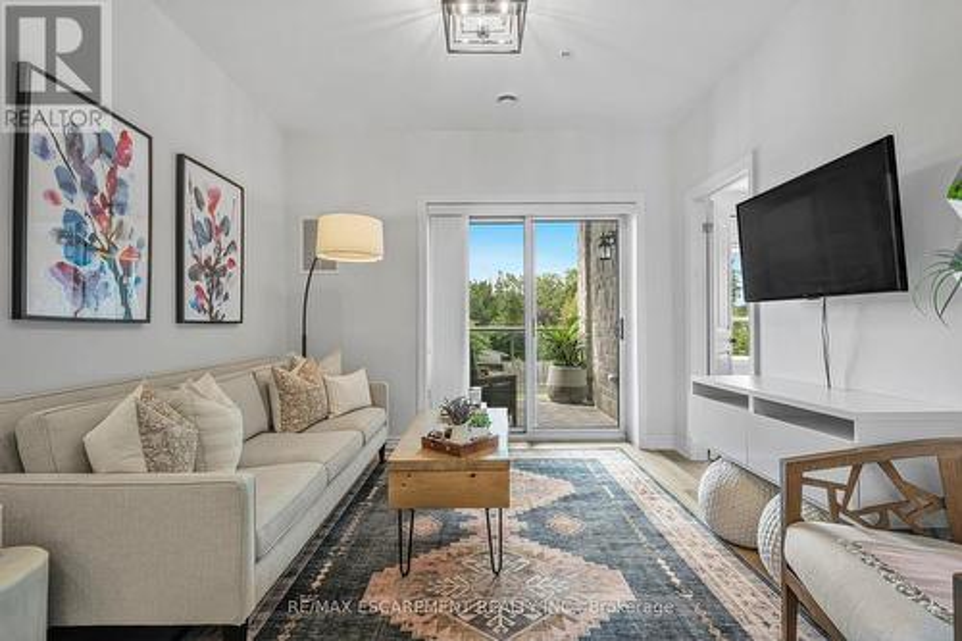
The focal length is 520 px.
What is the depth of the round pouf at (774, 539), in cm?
197.8
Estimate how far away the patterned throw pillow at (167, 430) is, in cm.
181.0
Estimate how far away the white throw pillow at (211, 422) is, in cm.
203.9
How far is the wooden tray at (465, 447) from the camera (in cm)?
226.8
